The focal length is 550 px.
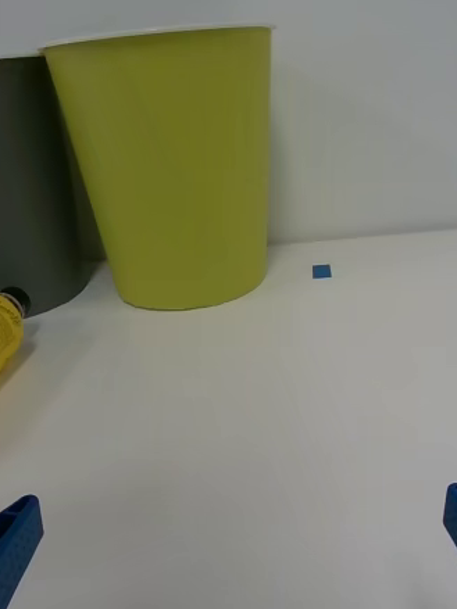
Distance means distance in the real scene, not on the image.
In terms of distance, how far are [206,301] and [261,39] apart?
0.736 ft

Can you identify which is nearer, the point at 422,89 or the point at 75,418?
the point at 75,418

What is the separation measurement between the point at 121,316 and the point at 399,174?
35.4 cm

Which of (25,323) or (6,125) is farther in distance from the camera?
(25,323)

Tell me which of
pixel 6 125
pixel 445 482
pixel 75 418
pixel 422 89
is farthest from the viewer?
pixel 422 89

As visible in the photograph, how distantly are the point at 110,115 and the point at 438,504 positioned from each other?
1.190ft

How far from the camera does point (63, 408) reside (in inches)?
15.04

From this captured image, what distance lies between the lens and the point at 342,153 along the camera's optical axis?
0.621 meters

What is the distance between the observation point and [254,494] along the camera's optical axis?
0.281 m

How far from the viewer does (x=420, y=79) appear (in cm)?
58.3

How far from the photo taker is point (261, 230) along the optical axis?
0.542m

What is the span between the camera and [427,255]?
57.7 centimetres

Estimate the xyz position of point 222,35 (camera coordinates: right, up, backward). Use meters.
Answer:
(-0.004, 0.198, -0.417)

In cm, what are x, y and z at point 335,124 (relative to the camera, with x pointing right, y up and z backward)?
(11.7, 19.6, -60.6)

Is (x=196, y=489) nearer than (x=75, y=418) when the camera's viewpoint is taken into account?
Yes

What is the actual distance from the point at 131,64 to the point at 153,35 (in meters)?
0.026

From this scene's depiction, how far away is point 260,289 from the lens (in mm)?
543

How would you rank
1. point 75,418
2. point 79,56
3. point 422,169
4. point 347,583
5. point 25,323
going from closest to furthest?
1. point 347,583
2. point 75,418
3. point 79,56
4. point 25,323
5. point 422,169

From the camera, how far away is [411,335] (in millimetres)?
423

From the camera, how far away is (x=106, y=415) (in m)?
0.366

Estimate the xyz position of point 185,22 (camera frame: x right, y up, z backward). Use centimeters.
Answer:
(-4.3, 28.1, -56.8)

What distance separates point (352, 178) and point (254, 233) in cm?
17.7

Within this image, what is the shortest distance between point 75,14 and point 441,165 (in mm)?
418
